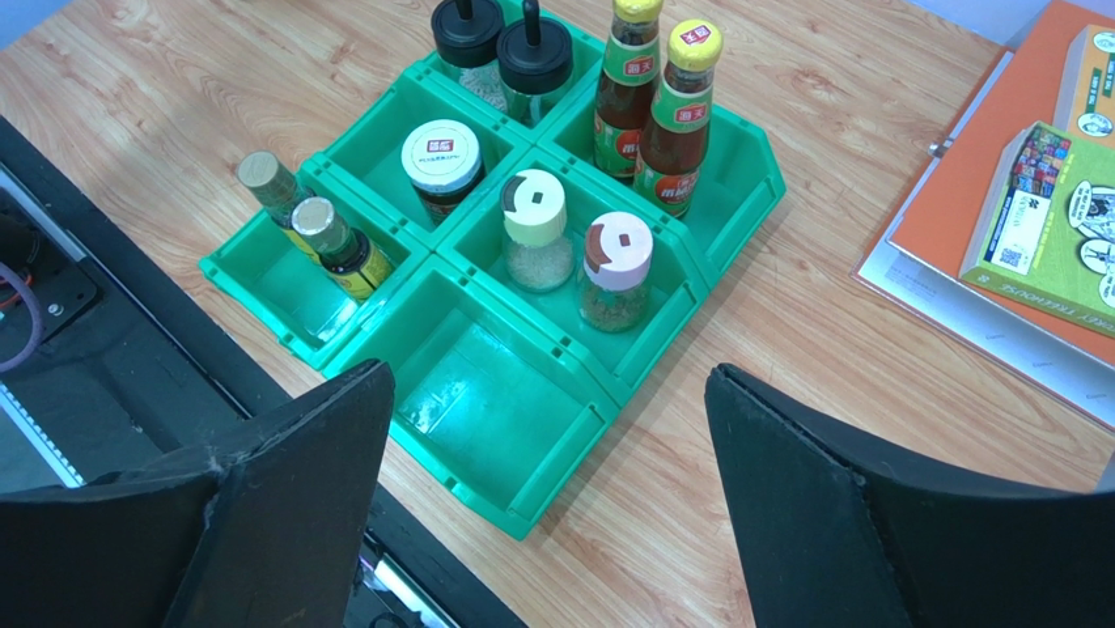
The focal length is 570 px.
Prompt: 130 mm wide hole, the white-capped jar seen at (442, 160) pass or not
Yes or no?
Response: Yes

